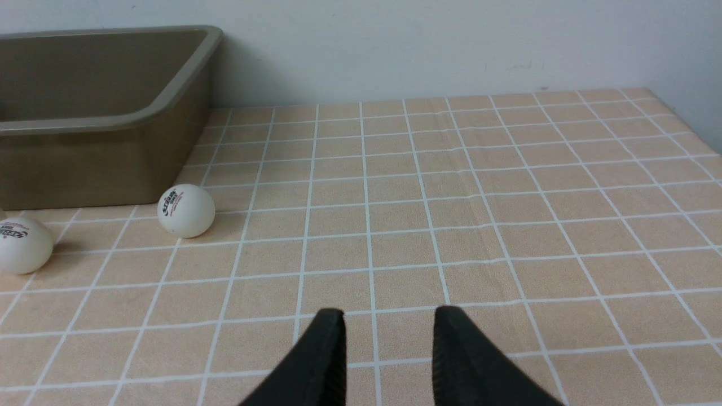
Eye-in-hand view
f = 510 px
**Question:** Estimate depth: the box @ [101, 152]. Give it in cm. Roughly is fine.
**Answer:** 38cm from the camera.

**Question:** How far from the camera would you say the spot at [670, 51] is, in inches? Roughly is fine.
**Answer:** Estimated at 22in.

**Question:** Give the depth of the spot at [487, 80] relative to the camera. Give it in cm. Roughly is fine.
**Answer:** I'd estimate 58cm.

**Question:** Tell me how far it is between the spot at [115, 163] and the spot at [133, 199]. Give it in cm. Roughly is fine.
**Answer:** Just about 4cm.

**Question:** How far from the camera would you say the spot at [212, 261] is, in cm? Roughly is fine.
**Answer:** The spot at [212, 261] sits about 37cm away.

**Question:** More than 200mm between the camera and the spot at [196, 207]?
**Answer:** Yes.

